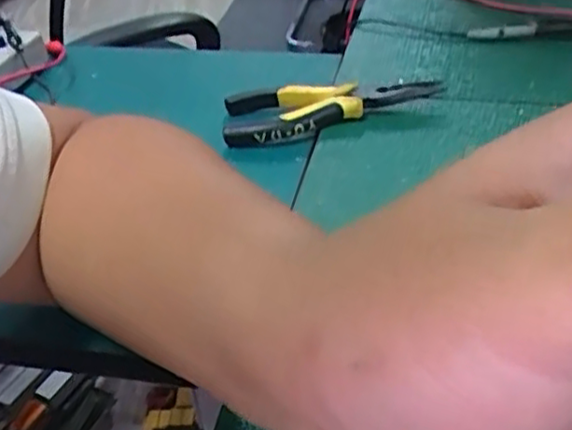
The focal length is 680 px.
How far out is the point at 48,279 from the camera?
0.979ft

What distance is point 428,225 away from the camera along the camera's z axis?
11.6cm

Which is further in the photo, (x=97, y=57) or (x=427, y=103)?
(x=97, y=57)

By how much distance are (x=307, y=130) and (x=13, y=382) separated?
1.878 feet

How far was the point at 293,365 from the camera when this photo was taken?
13.0cm

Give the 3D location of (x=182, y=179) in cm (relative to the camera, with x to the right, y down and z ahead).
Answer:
(-3.8, -1.3, 25.4)

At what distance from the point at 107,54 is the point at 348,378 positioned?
1.734ft

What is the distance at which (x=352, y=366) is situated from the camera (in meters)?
0.112

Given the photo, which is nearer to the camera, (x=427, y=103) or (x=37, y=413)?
(x=427, y=103)

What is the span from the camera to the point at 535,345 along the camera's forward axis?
0.092 metres

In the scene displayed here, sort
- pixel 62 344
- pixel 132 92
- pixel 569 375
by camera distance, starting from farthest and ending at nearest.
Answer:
pixel 132 92 → pixel 62 344 → pixel 569 375

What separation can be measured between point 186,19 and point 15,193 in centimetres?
67.4

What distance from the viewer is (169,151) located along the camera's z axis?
0.282 m

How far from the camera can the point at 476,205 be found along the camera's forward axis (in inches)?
4.33

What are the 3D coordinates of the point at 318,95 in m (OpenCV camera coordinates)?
(0.023, -0.084, 0.480)

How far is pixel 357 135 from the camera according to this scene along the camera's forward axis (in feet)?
1.520

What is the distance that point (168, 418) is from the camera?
956 mm

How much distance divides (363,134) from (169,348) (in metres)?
0.275

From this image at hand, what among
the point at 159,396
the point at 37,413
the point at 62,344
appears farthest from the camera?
the point at 159,396

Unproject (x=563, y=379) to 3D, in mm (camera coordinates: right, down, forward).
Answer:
(39, 23, 95)

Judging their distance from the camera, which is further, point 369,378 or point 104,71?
point 104,71

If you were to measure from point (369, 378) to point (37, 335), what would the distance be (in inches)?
10.61
